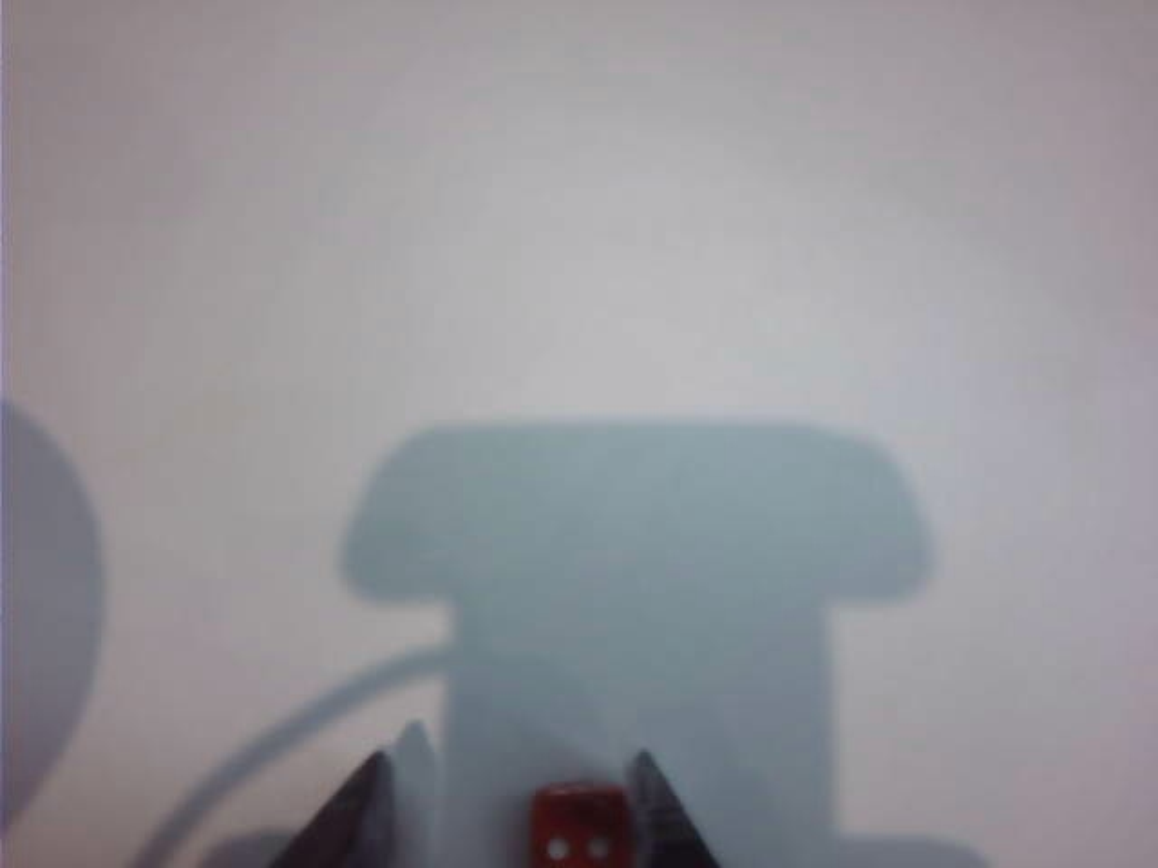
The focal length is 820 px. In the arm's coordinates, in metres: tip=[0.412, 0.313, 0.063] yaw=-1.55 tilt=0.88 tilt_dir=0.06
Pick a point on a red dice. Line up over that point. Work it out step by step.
Red dice: at (579, 823)
Spot straight below the gripper: (533, 745)
Error right in the picture ≈ 0.007 m
Error up in the picture ≈ -0.009 m
Picture right, in the arm's axes = (cos(yaw), sin(yaw)) = (cos(-1.55), sin(-1.55)) = (0.021, -1.000)
Picture up, in the arm's axes = (-sin(yaw), cos(yaw)) = (1.000, 0.021)
Move = error right · picture right + error up · picture up = 0.007 · (0.021, -1.000) + (-0.009) · (1.000, 0.021) = (-0.009, -0.007) m
New position = tip + move = (0.412, 0.313) + (-0.009, -0.007) = (0.403, 0.306) m
Distance to move = √((-0.009)² + (-0.007)²) = 0.011 m
Lined up already (within 0.02 m)? 0.011 < 0.02, so yes
